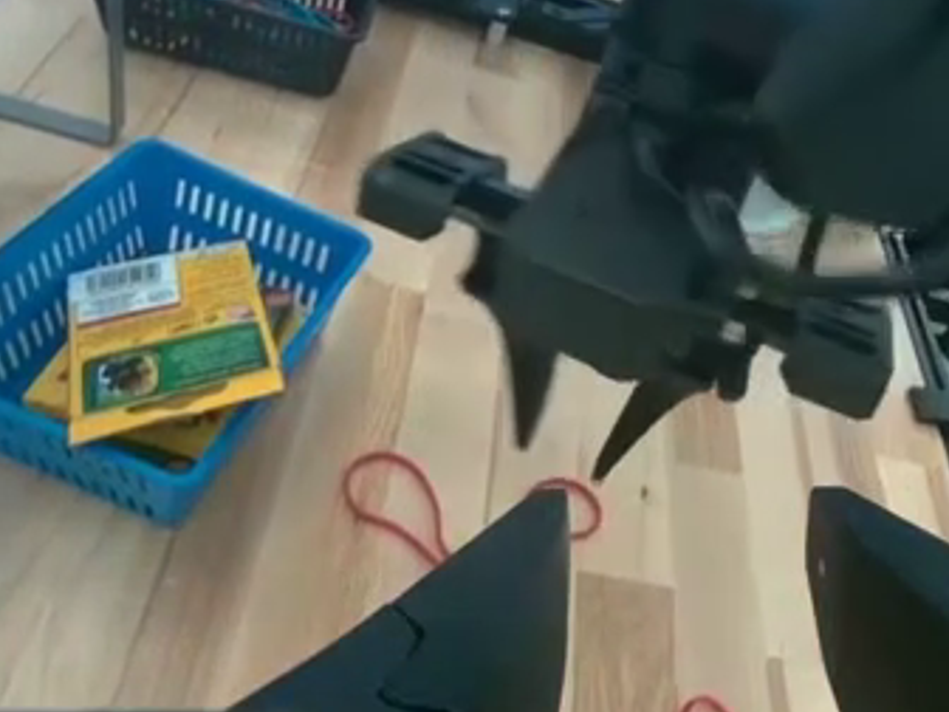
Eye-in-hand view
how far to the blue bin seen at x=162, y=202 from the fingertips
Reply in plain English.
38.6 centimetres away.
